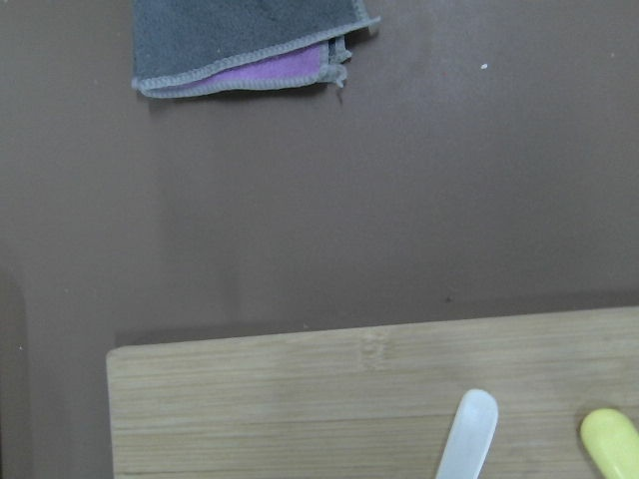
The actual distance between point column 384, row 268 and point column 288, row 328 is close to 2.4 inches.
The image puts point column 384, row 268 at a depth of 9.5 inches.
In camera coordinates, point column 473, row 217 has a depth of 9.3 inches.
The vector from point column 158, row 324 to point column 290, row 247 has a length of 3.4 inches.
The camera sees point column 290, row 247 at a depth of 9.9 inches.
